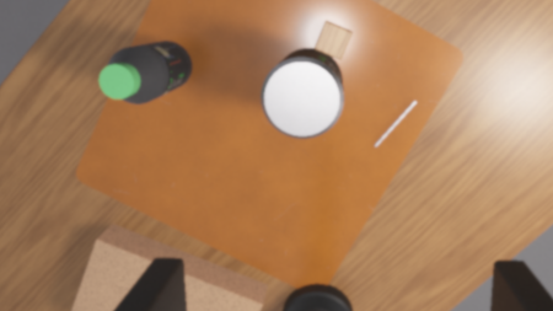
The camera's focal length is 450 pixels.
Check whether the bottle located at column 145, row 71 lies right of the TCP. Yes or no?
no

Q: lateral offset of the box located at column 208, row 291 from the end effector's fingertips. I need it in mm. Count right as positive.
-148

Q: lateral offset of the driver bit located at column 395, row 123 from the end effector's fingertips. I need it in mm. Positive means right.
+65

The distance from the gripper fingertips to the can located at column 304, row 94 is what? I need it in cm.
27.1

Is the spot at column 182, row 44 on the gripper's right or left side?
left

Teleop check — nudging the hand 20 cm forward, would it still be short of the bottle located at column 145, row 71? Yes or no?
yes

